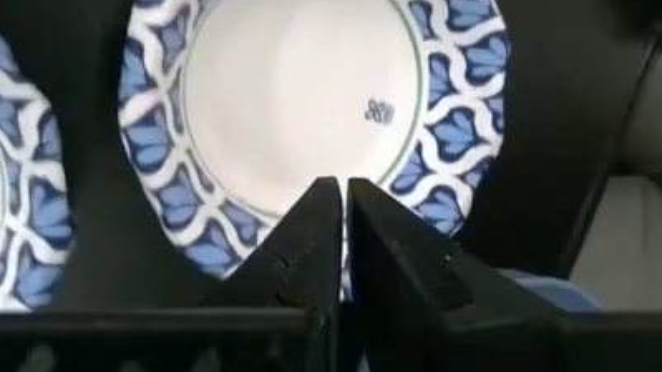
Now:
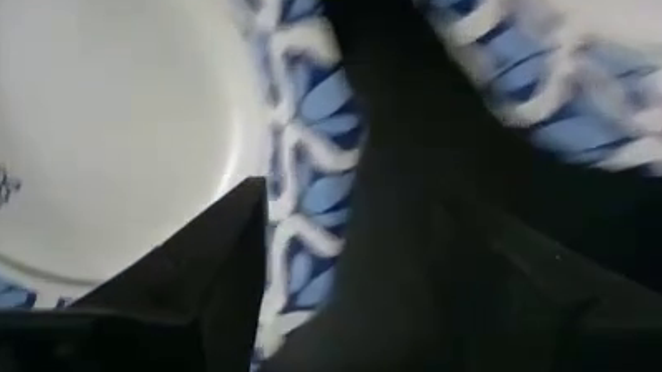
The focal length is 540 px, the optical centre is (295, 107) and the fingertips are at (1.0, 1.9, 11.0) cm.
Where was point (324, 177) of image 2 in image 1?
[38, 269]
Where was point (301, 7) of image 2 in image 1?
[49, 151]
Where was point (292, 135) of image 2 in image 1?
[22, 236]
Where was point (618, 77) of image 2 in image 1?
[236, 226]
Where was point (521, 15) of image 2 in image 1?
[185, 180]
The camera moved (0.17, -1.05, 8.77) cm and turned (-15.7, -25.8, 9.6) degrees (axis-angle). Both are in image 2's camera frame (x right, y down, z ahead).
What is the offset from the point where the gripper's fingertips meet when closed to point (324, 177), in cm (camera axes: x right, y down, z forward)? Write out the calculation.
Same point in image 1: (38, 269)
Lens distortion: small
With the camera's turn undone = (38, 269) rotated by (15.7, 25.8, -9.6) degrees = (318, 123)
Shift in y = 123 - 177 = -54 px
Pixels from centre = 123 - 107 = 16 px
Depth = (focal length * move down - pixels from centre * move ahead) / shift = (540 * (-1.05) - 16 * 8.77) / (-54) = (-567 - 140.32) / (-54) = -707.32 / (-54) = 13.1 cm
Right of the camera = (x - centre x) * depth / focal length = (324 - 295) * 13.1 / 540 = 0.7 cm
Down from the camera = (y - centre y) * depth / focal length = (177 - 107) * 13.1 / 540 = 1.7 cm
From the fingertips = (right, down, depth) - fingertips = (0.7, 1.7, 13.1) - (1.0, 1.9, 11.0) = (-0.3, -0.2, 2.1) cm
Between the fingers? no
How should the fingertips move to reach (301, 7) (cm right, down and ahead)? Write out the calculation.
Same point in image 1: (49, 151)
Lens distortion: small, but the point shifts too little to triangulate reliably
Depth by eye ≈ 12.1 cm
Right of the camera = (x - centre x) * depth / focal length = (301 - 295) * 12.1 / 540 = 0.1 cm
Down from the camera = (y - centre y) * depth / focal length = (7 - 107) * 12.1 / 540 = -2.2 cm
From the fingertips = (right, down, depth) - fingertips = (0.1, -2.2, 12.1) - (1.0, 1.9, 11.0) = (-0.9, -4.1, 1.1) cm
Between the fingers? no
